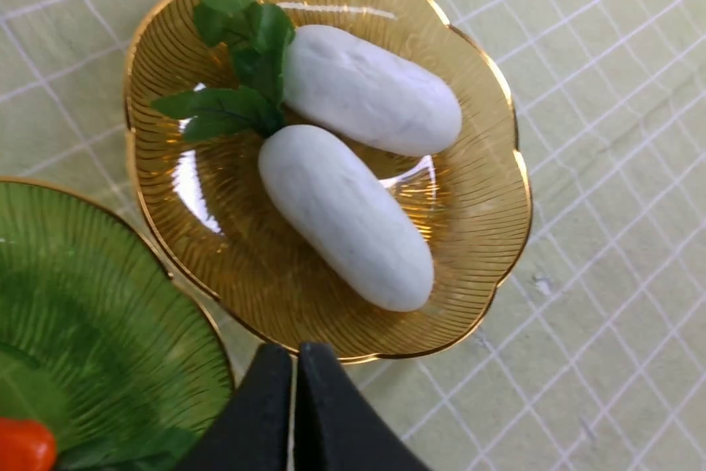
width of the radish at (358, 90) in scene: 5.3 cm
